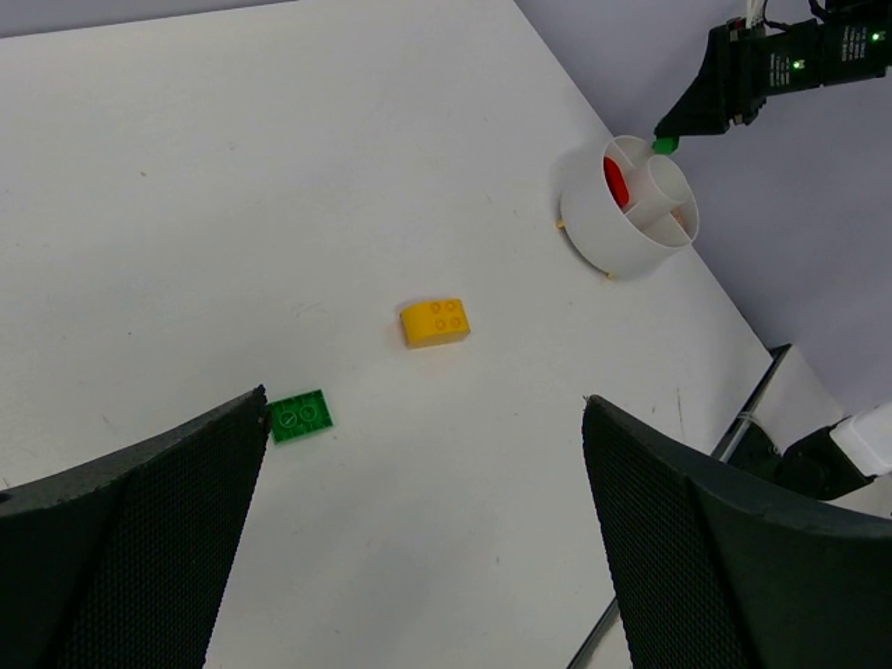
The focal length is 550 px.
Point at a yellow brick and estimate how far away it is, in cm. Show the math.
Position in the image: (432, 324)
Edges: (403, 327), (465, 318)
Apparent size = sqrt((465 - 403)**2 + (327 - 318)**2) = 63 px
Real size ~ 5.7 cm
Distance from the camera = focal length * real size / apparent size = 550 * 5.7 / 63 = 49.8 cm
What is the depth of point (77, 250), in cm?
40.2
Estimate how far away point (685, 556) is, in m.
0.085
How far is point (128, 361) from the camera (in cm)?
39.3
